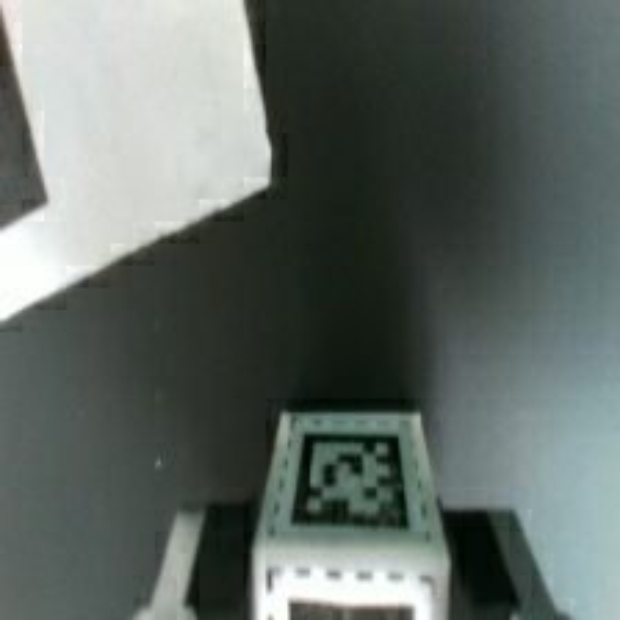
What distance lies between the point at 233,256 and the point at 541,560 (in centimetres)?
7.8

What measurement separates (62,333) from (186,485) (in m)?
0.035

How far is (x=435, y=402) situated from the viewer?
0.313 feet

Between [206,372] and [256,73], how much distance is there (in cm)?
3.9

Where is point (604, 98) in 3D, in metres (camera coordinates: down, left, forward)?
(-0.022, -0.055, 0.083)

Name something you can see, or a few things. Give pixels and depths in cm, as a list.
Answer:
- tagged block (352, 485): 7.4 cm
- pale flat panel (139, 139): 9.3 cm

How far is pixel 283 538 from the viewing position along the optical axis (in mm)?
67

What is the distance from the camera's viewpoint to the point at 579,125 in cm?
8.4

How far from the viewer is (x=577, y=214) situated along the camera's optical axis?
0.086 m

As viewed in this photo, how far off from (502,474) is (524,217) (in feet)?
0.105

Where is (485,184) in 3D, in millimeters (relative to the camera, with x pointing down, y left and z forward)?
(-14, -34, 87)

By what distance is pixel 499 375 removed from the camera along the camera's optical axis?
3.65 inches

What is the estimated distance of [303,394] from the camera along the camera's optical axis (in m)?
0.098

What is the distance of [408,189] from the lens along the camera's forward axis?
89mm

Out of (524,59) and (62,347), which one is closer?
(524,59)

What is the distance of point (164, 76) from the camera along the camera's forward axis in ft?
0.297

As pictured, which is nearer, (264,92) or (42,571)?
(264,92)
